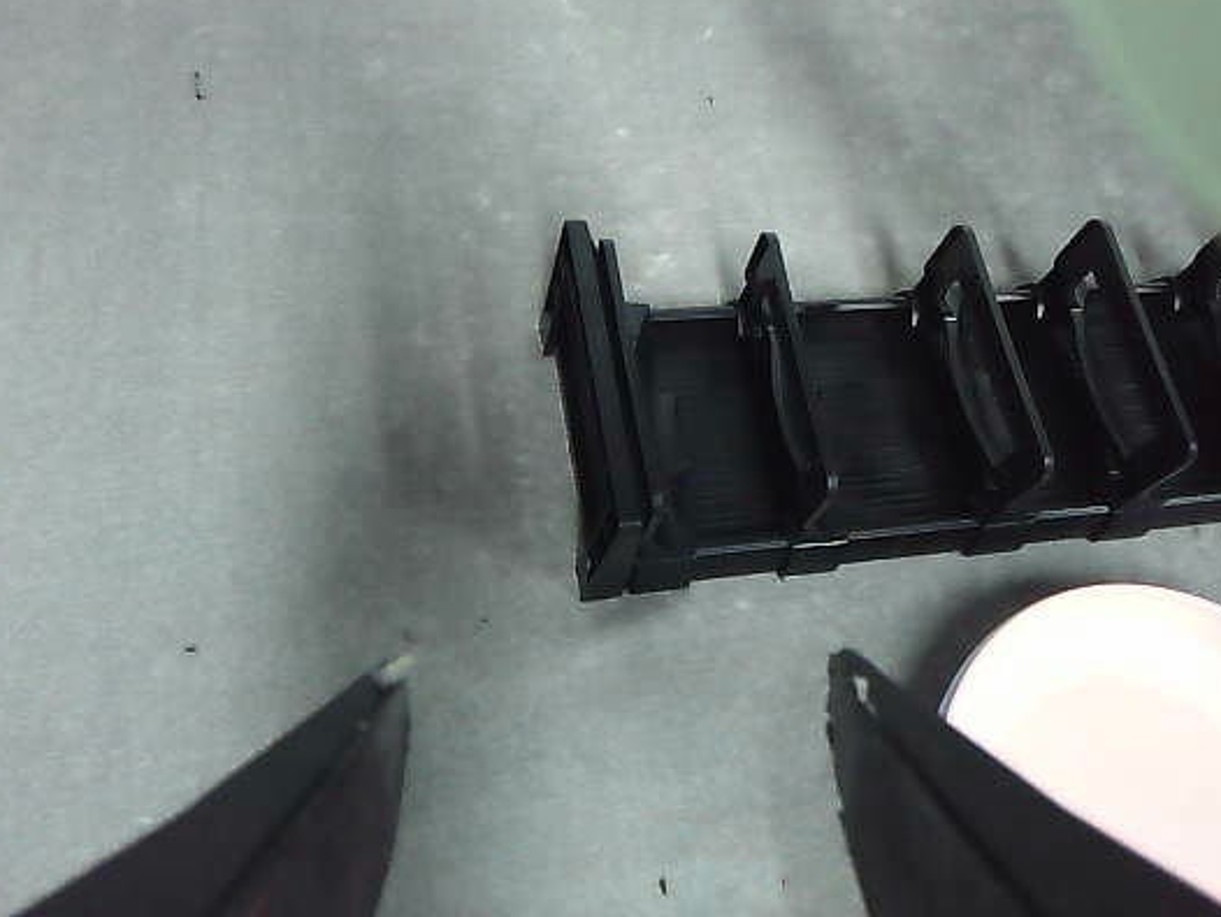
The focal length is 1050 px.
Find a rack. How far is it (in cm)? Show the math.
Location: (767, 432)
Endpoints: (943, 240), (943, 551)
Size in pixels = 551 - 240 = 311 px
Actual size ≈ 12.5 cm
Depth = focal length · actual size / size in pixels = 1050 · 12.5 / 311 = 42.2 cm
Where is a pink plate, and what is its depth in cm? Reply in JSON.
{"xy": [1152, 711], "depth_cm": 42.1}
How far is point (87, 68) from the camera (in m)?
0.463
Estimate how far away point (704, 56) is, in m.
0.531
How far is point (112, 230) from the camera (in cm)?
43.1
